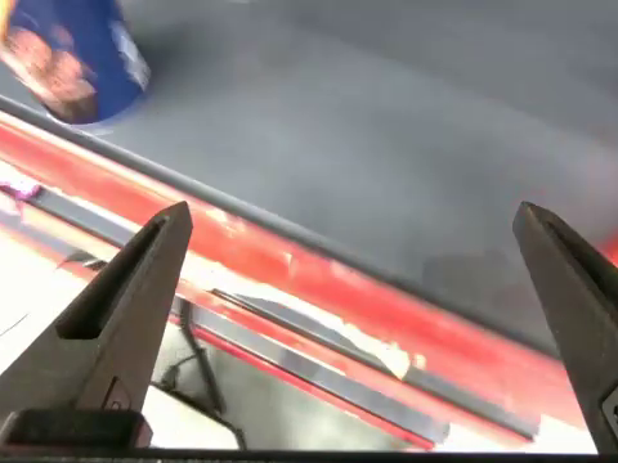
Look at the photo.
Q1. The spot at (465,333) — depth?
A. 20.5 cm
B. 9.5 cm
A1. A

Q2. What depth would a depth sensor at the camera report for the spot at (403,134)?
A. 17.7 cm
B. 25.0 cm
C. 35.3 cm
A2. B

Q3. Need depth of the spot at (281,121) from the camera.
A. 12.3 cm
B. 25.2 cm
A3. B

Q4. What's the as-the-crow-flies distance from the spot at (465,333) to the spot at (484,304)?
A. 1.8 cm
B. 3.1 cm
A4. A

